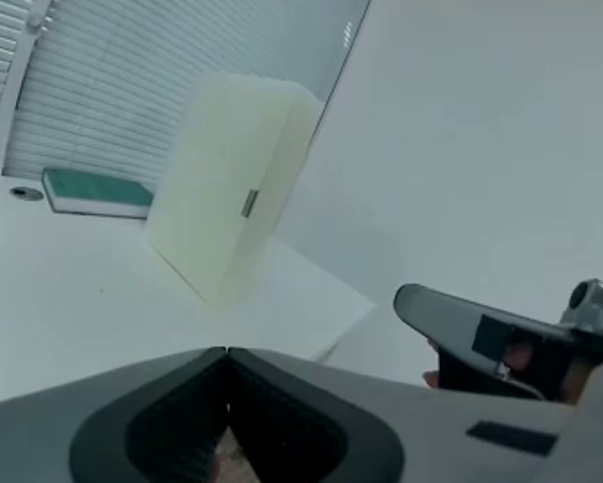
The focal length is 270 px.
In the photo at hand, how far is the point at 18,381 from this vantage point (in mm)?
129

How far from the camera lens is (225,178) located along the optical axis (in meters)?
0.37

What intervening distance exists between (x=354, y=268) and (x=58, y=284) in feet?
3.51

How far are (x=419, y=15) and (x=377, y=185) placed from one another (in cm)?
80.4

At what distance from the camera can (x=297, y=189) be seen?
126.2cm

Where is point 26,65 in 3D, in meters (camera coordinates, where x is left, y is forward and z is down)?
(0.505, 0.279, -0.339)

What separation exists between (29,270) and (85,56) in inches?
19.39

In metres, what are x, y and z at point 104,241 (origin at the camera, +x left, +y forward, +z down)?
(0.322, 0.373, 0.006)

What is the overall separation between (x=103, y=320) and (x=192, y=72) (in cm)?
67.4

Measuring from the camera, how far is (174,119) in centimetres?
64.7

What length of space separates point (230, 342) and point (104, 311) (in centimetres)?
16.1

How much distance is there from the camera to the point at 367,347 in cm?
117.0

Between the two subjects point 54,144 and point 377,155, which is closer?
point 54,144

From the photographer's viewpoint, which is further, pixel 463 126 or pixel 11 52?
pixel 463 126

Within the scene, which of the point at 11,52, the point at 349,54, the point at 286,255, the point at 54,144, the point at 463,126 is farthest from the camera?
the point at 349,54

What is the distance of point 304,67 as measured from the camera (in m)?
0.95

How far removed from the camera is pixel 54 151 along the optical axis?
0.43 meters

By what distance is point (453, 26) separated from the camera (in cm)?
93.8

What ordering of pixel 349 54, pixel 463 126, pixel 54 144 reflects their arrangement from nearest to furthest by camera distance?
pixel 54 144
pixel 463 126
pixel 349 54

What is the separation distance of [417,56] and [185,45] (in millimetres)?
961

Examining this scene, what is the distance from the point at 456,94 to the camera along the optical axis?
0.98 m

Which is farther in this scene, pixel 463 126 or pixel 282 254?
pixel 463 126

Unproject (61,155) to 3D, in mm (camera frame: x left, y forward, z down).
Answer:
(546, 449, -197)
